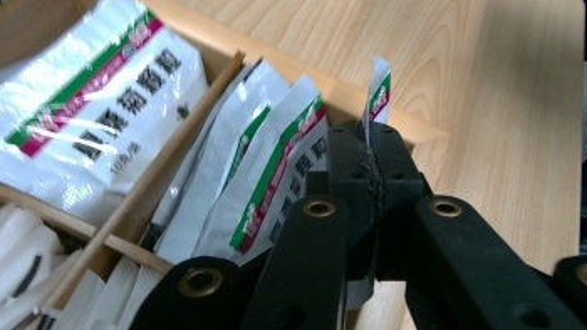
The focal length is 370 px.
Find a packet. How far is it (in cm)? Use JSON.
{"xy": [83, 116], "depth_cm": 10.6}
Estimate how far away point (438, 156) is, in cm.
12.6
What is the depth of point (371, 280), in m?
0.084
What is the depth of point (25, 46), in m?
0.124
